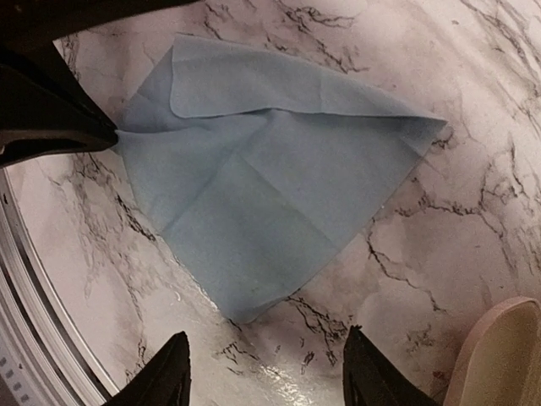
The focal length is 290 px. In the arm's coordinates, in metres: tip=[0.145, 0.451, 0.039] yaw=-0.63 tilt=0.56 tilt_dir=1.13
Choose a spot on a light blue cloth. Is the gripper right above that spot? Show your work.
Light blue cloth: at (262, 156)
Spot straight below the gripper: (273, 324)
Offset right in the image ≈ -0.003 m
Offset up in the image ≈ 0.074 m
Image right, in the arm's axes = (cos(yaw), sin(yaw)) = (cos(-0.63), sin(-0.63)) = (0.808, -0.589)
Image up, in the arm's axes = (-sin(yaw), cos(yaw)) = (0.589, 0.808)
Move = offset right · image right + offset up · image up = -0.003 · (0.808, -0.589) + 0.074 · (0.589, 0.808) = (0.041, 0.062) m
Goal = tip + move = (0.145, 0.451) + (0.041, 0.062) = (0.186, 0.513) m
Length of the move = √(0.041² + 0.062²) = 0.074 m
Lined up (within 0.02 m)? 0.074 ≥ 0.02, so no
